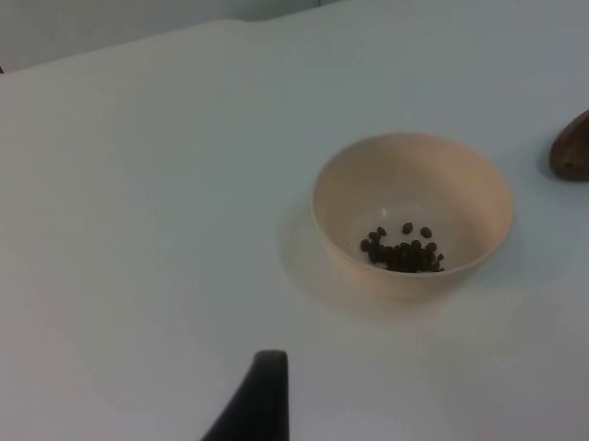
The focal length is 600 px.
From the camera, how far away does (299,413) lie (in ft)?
1.34

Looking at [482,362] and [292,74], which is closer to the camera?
[482,362]

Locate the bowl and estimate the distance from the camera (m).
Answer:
(415, 172), 0.503 m

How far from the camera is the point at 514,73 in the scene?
0.65 metres

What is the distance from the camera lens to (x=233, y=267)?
494mm

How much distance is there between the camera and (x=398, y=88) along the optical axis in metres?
0.64

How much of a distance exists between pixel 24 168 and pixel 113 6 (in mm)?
224

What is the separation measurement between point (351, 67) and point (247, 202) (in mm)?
226

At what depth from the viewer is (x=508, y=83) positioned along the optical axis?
63.7 centimetres

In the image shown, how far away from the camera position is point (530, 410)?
404mm

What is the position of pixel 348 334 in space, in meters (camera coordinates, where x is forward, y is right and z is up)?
(0.449, 0.040, -0.085)

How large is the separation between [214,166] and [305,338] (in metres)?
0.21

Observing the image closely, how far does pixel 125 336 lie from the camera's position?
45.6 cm

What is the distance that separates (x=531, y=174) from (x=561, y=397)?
21.6 centimetres

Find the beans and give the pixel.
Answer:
[402,252]

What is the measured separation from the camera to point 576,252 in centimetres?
48.8

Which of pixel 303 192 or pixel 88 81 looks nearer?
pixel 303 192

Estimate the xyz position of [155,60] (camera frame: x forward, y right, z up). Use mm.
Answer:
(701, -161, 187)

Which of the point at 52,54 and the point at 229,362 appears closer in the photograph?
the point at 229,362
